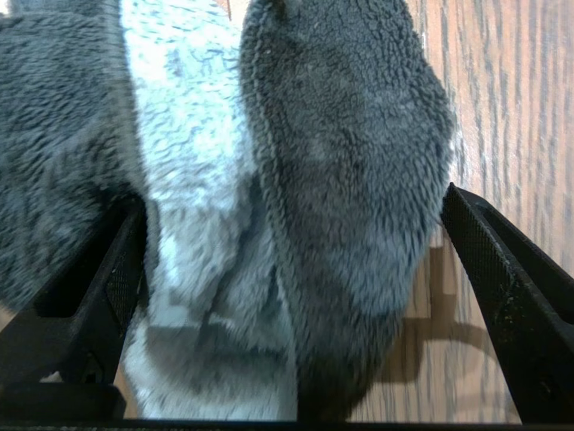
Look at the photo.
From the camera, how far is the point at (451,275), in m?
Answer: roughly 0.152 m
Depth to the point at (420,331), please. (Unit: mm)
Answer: roughly 155 mm
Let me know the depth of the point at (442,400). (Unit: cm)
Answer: roughly 15.8 cm
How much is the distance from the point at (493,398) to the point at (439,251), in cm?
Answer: roughly 6.7 cm
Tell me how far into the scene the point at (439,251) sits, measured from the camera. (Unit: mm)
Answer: roughly 149 mm
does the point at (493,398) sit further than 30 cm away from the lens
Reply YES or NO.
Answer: NO
